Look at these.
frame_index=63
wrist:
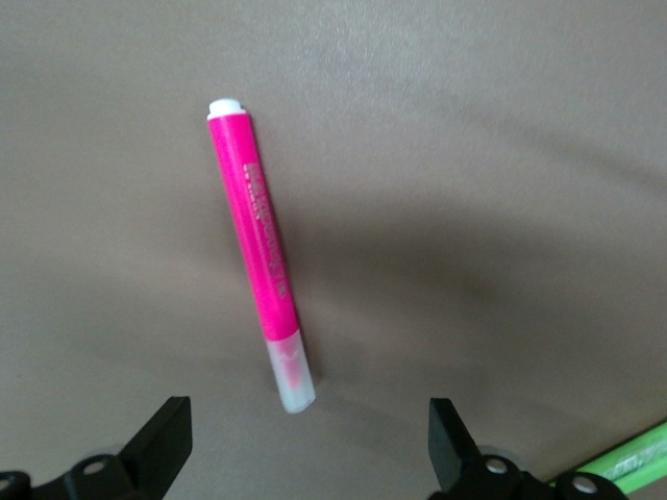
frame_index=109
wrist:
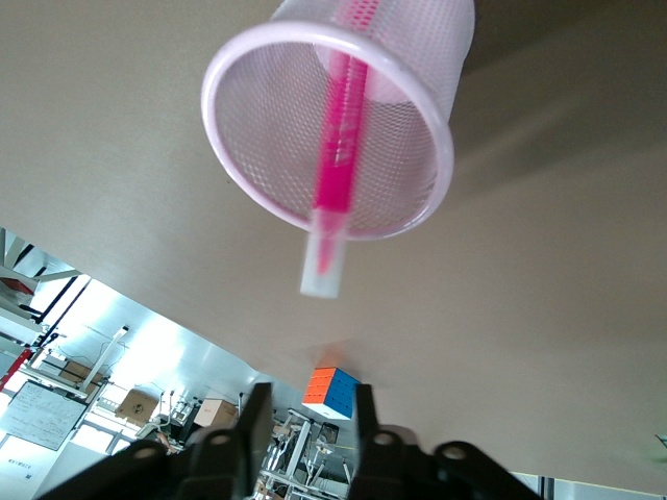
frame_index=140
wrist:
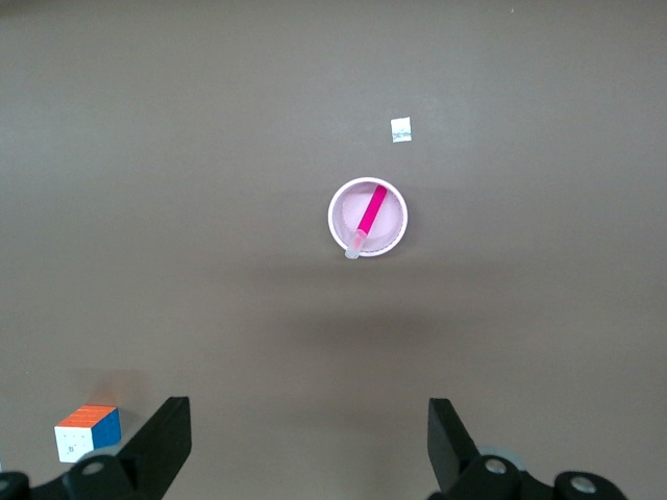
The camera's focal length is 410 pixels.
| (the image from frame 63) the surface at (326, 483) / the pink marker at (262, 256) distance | 129 mm |
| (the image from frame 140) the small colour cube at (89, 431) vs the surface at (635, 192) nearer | the surface at (635, 192) |
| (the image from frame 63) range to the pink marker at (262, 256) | 165 mm |
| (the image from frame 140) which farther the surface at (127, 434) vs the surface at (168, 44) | the surface at (127, 434) |
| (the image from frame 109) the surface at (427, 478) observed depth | 106 mm |
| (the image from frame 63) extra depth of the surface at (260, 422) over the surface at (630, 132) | 54 mm |
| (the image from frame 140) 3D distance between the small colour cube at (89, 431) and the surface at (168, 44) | 575 mm |
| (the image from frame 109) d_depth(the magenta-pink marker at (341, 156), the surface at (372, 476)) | 44 mm |
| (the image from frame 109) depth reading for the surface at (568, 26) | 168 mm |
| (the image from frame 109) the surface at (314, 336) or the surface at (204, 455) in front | the surface at (204, 455) |
